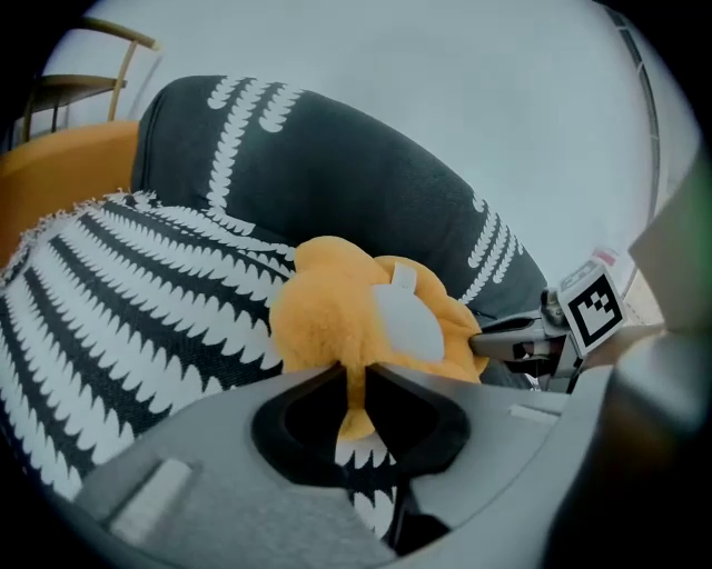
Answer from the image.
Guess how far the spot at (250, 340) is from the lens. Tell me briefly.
13.5 cm or so.
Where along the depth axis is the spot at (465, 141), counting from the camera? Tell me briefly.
29.0 cm.
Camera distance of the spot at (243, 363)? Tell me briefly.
11.8 cm or so.
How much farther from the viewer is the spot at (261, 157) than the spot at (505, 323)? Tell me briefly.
3.2 cm behind.
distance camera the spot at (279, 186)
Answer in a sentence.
I'd estimate 25.2 cm.
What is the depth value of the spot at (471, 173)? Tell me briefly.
33.1 cm, roughly.
